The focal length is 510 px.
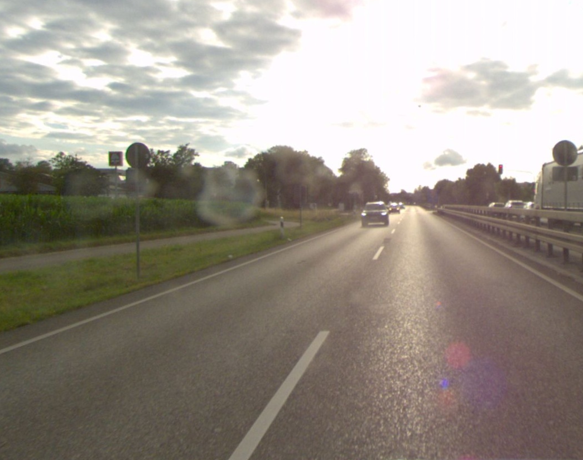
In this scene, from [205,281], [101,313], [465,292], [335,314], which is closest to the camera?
[335,314]

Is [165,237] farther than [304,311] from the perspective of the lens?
Yes

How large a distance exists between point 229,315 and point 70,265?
10197mm

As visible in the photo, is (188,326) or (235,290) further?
(235,290)

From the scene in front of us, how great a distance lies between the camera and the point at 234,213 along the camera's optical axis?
42.0 meters

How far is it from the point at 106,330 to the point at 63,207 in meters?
18.3

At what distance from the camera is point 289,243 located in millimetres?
22560

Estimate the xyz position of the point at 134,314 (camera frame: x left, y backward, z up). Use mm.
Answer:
(2313, -9117, -1326)

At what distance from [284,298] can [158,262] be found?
34.1 feet

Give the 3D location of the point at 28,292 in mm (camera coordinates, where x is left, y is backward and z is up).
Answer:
(5527, -13371, -1356)

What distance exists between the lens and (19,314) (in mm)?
10056

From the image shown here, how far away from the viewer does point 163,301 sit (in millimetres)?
10251

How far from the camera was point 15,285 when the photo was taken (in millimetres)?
13988

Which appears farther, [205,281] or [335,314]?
[205,281]

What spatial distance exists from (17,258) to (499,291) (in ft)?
55.7

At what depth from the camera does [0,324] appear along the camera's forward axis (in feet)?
28.3

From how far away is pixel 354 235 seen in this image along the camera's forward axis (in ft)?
84.3

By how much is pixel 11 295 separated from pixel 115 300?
348 cm

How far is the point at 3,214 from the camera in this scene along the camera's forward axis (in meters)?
21.9

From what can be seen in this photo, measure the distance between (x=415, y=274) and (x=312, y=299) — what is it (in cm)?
302

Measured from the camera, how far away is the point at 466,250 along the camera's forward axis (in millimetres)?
15363

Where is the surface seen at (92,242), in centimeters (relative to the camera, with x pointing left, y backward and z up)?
(775, -2412, -46)

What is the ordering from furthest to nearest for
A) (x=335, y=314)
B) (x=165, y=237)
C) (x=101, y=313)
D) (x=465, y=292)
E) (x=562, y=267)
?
(x=165, y=237)
(x=562, y=267)
(x=101, y=313)
(x=465, y=292)
(x=335, y=314)
